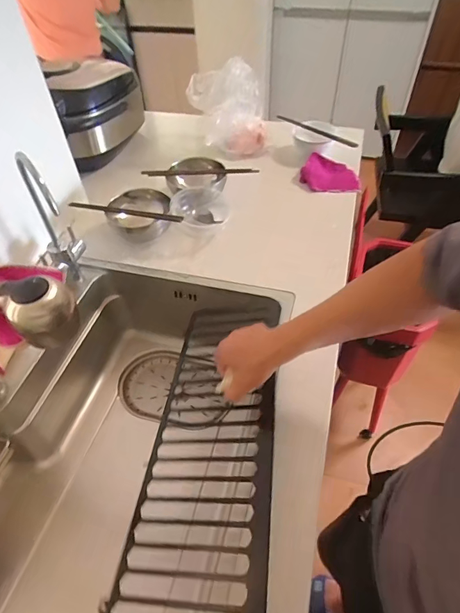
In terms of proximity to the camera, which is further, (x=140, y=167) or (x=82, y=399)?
(x=140, y=167)

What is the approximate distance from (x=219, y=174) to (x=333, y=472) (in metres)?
1.025

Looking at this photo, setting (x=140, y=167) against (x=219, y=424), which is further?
(x=140, y=167)

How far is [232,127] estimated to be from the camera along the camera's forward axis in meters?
0.972

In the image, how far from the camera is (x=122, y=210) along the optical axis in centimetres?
78.2

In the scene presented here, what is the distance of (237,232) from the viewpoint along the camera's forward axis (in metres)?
0.932

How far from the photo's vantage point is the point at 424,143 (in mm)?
1415

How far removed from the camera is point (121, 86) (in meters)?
1.035

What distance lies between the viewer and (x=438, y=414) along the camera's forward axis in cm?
132.3

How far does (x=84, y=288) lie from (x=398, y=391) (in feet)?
3.547

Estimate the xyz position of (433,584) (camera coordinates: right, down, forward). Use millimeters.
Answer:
(169, 231, 325)

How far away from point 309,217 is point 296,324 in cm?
50.3

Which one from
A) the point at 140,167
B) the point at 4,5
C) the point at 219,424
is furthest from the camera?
the point at 140,167

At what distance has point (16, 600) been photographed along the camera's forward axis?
61.1 centimetres

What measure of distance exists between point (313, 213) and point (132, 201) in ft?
1.330

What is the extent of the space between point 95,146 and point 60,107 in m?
0.161

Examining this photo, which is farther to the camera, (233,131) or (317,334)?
(233,131)

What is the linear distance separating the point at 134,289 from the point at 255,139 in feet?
1.657

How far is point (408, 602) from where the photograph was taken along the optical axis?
1.159ft

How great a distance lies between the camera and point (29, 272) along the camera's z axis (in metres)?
0.381

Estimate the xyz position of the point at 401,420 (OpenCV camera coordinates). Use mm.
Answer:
(591, 392, 1354)

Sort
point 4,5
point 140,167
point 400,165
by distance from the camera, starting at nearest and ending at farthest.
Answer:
point 4,5
point 140,167
point 400,165

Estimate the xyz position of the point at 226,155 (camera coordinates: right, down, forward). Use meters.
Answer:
(-0.008, -0.403, 1.048)
